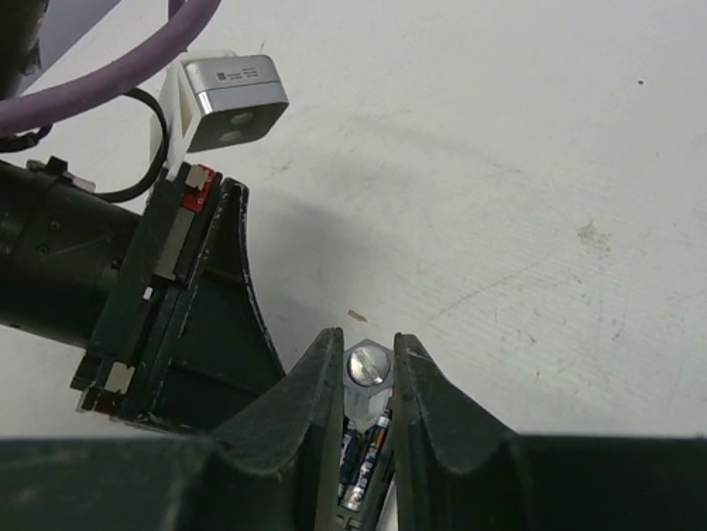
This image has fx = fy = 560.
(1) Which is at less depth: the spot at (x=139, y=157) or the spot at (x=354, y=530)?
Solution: spot at (x=354, y=530)
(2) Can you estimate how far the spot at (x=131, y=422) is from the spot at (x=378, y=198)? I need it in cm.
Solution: 19.1
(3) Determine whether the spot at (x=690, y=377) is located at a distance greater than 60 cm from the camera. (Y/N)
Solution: N
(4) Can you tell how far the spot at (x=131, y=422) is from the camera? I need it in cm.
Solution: 19.4
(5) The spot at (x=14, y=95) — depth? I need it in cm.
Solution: 18.8
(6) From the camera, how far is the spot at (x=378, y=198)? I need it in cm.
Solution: 33.2
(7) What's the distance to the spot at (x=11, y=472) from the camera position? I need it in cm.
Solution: 3.3
